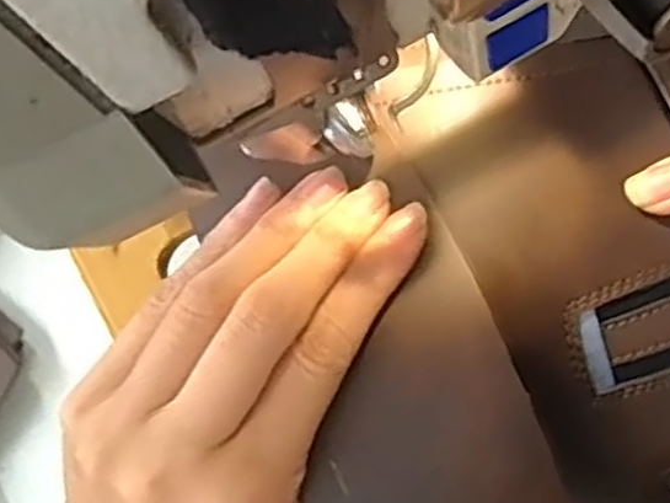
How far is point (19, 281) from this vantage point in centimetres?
50.6

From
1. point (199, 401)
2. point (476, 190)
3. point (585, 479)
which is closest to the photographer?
point (199, 401)

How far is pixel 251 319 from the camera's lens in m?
0.21

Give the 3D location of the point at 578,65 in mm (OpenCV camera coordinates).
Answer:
(74, -58, 244)

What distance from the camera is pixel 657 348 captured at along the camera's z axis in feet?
0.80

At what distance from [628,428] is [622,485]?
0.03 metres

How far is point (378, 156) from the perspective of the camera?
0.25m

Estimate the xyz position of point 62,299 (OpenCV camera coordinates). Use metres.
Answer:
(-0.132, 0.024, 0.491)

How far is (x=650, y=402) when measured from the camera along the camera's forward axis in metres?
0.25

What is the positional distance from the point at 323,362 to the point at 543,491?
7.2 centimetres

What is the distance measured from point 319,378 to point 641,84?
12.7 cm

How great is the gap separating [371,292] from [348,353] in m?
0.02

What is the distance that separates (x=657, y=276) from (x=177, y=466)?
0.457ft

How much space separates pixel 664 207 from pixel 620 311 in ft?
0.12

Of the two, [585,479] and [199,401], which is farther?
[585,479]

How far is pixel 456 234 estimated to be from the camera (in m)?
0.24

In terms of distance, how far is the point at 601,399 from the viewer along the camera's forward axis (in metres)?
0.25

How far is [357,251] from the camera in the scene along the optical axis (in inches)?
9.06

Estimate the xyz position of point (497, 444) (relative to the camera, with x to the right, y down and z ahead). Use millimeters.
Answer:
(44, 53, 224)

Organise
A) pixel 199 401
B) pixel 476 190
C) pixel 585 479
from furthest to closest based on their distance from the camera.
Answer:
pixel 585 479 → pixel 476 190 → pixel 199 401

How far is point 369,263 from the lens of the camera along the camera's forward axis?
229 mm
